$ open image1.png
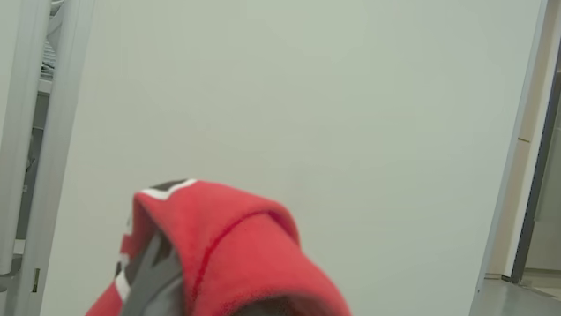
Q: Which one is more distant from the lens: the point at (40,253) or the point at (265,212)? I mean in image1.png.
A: The point at (40,253)
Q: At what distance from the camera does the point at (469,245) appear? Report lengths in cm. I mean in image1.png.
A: 105.4 cm
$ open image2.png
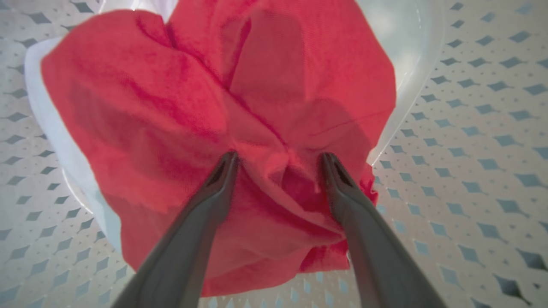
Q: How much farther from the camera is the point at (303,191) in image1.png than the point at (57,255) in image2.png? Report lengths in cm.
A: 67.4 cm
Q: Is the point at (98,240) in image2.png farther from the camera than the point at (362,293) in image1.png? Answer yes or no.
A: No
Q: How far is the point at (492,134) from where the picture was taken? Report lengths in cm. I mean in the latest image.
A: 9.9 cm
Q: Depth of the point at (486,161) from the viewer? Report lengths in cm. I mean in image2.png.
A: 9.8 cm
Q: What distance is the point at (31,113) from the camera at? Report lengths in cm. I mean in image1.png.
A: 52.2 cm
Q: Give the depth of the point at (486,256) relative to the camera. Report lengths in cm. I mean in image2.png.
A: 8.4 cm
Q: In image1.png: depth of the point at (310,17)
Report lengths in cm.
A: 74.8 cm
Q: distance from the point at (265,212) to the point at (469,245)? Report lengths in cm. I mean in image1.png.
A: 106.6 cm
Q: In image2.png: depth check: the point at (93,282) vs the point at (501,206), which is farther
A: The point at (93,282)
